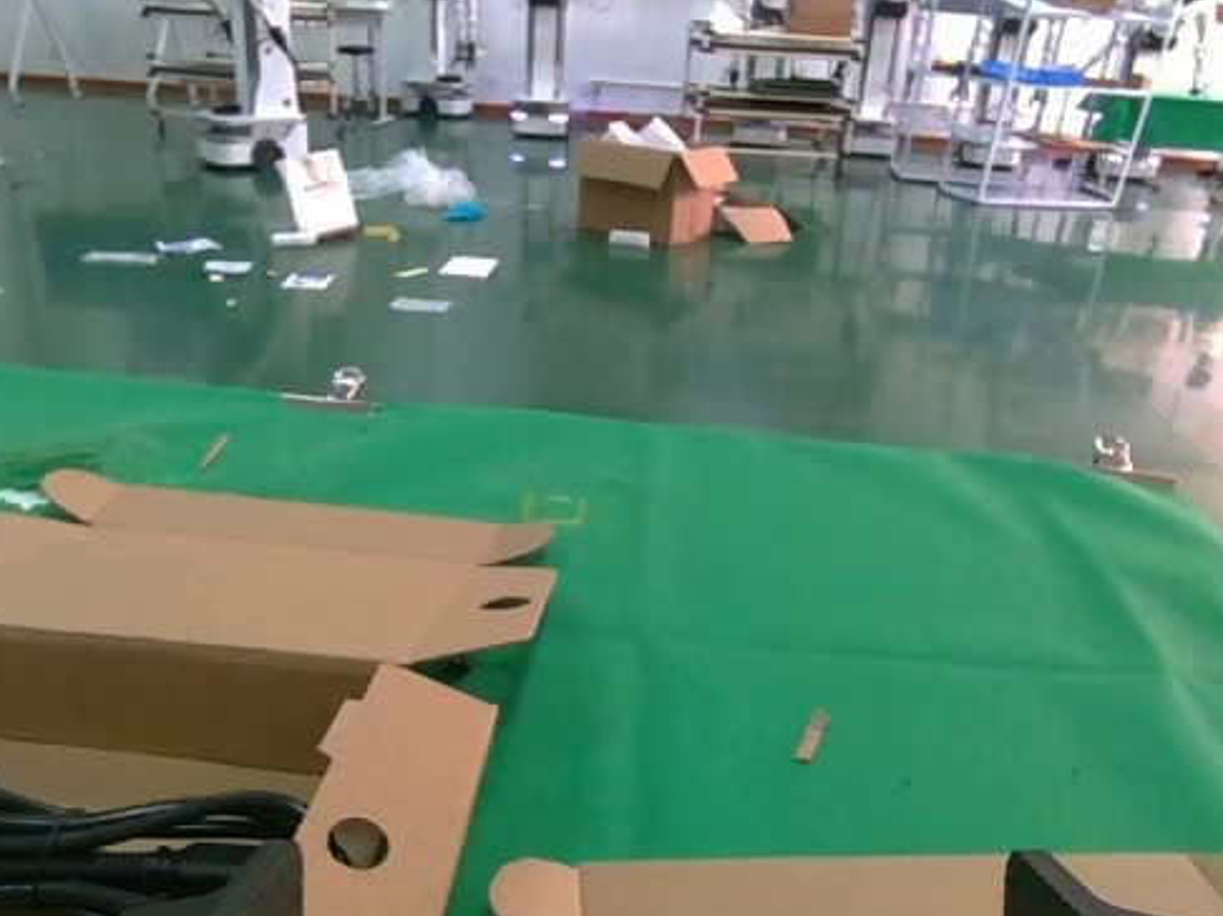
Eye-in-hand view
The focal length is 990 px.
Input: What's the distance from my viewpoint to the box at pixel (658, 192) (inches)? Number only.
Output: 159.6
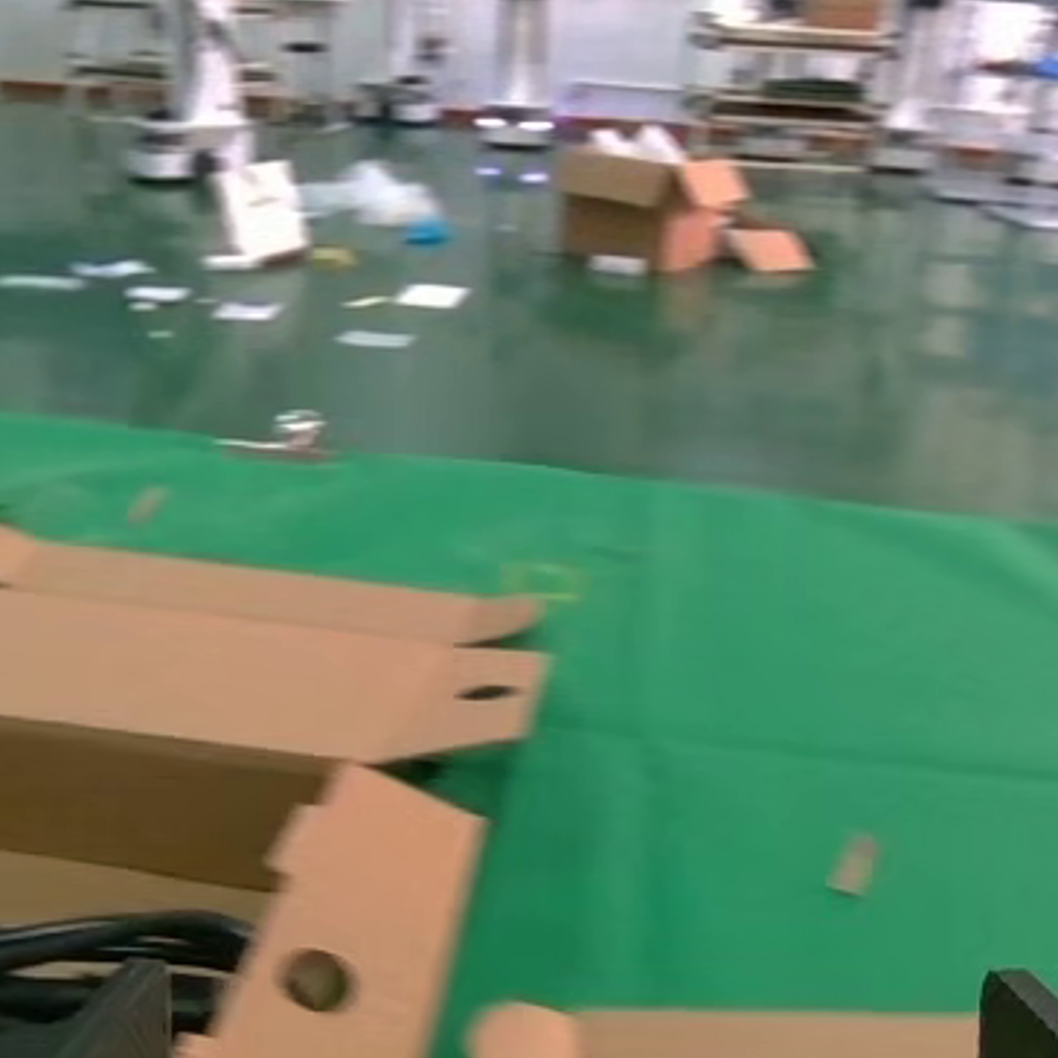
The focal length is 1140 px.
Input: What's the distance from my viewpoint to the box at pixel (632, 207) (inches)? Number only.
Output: 159.4
